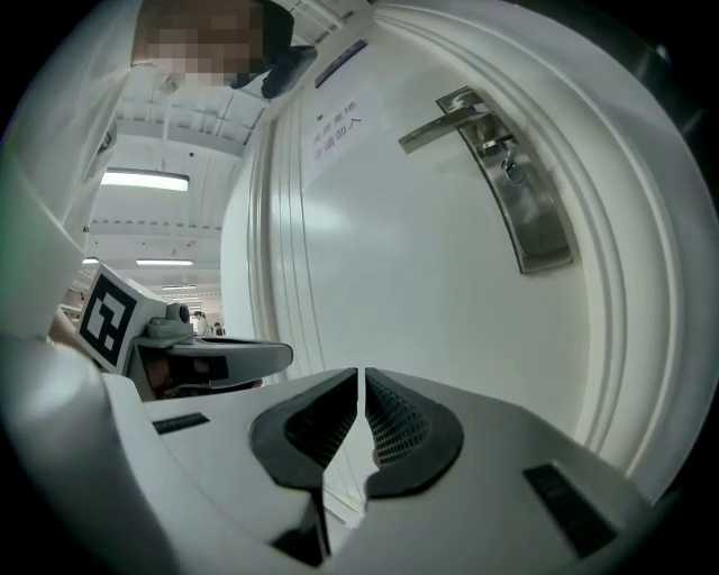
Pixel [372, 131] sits 0.30 metres from the camera.
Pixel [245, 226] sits 0.78 metres from the camera.
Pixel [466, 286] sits 0.21 metres from the camera.
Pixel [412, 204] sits 0.25 metres from the camera.
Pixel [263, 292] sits 0.62 metres from the camera.
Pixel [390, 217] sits 0.28 metres from the camera.
